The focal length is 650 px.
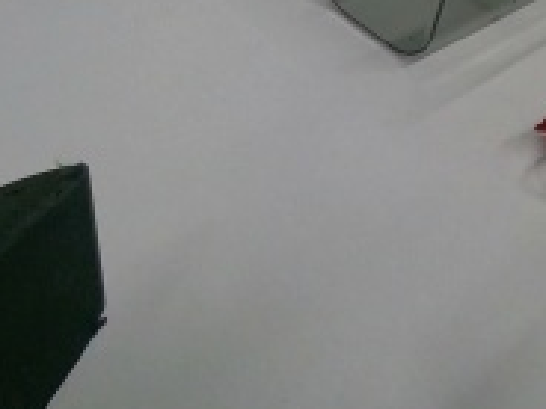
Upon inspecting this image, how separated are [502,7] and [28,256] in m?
0.249

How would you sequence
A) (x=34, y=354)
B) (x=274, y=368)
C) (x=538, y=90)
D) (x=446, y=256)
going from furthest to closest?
(x=538, y=90), (x=446, y=256), (x=274, y=368), (x=34, y=354)

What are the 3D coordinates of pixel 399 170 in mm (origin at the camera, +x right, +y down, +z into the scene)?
(44, -12, 218)

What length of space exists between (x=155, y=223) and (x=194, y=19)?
103mm

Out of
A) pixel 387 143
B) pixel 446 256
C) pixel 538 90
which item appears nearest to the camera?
pixel 446 256

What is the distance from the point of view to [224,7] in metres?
0.268

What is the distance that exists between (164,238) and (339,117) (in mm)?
78

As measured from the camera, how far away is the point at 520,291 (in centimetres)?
19.0

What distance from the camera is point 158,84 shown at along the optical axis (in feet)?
0.776

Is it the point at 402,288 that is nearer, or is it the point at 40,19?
the point at 402,288

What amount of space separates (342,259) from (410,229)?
0.025m

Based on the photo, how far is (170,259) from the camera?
19.1 cm

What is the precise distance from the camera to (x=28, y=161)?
21.1 centimetres

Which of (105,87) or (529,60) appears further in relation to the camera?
(529,60)

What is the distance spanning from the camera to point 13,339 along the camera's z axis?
76 mm

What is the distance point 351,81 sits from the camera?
244 millimetres

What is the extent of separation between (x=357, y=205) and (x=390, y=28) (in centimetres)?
8.5

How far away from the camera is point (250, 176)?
212mm

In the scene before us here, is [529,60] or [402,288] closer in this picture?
[402,288]

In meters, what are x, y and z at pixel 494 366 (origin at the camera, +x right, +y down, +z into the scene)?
(0.061, 0.044, 0.175)

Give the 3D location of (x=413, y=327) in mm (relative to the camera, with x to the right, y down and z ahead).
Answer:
(40, 34, 181)

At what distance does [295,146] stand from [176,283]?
0.064 metres

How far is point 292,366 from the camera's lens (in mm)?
173
